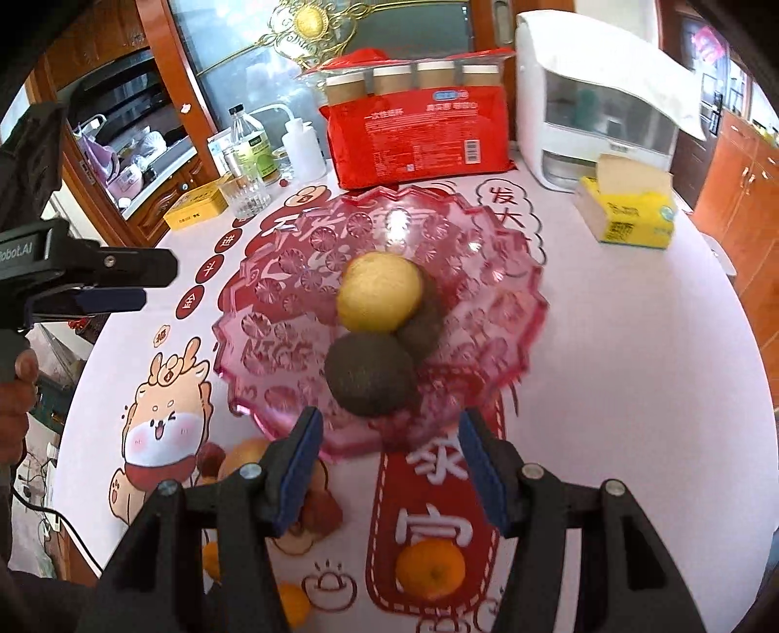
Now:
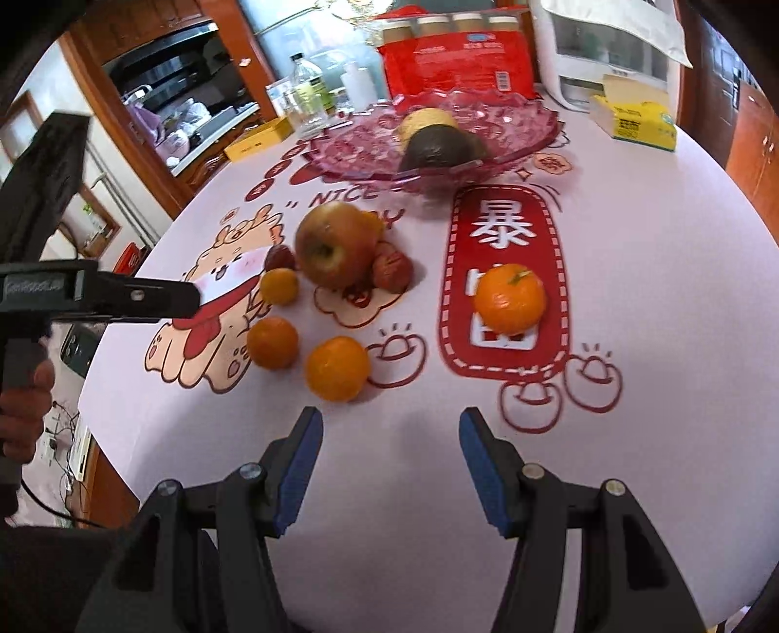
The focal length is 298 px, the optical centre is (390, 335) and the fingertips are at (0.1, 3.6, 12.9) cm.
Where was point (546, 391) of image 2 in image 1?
[458, 627]
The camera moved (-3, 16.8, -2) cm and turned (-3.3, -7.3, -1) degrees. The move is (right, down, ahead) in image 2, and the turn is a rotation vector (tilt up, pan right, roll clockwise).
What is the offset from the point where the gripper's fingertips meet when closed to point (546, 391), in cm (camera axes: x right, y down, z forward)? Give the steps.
Match in image 1: (458, 627)
Lens distortion: too large to triangulate
Estimated depth ≈ 15.8 cm
Right of the camera ≈ 9.3 cm
Down from the camera ≈ 3.3 cm
Offset = (right, down, depth) - fingertips = (9.3, 3.3, 15.8) - (0.1, 3.6, 12.9) = (9.2, -0.3, 2.9) cm
If I closed now, would that point be between the fingertips? no
